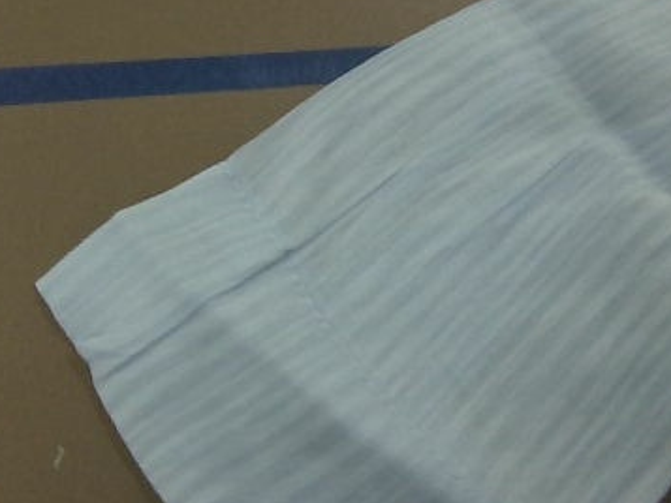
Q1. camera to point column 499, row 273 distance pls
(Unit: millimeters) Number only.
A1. 195

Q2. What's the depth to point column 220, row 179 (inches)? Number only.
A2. 7.7

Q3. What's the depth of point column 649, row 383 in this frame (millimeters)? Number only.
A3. 188

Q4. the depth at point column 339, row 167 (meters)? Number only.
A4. 0.199

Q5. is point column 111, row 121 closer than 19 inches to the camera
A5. Yes.

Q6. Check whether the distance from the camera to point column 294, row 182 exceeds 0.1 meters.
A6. Yes.

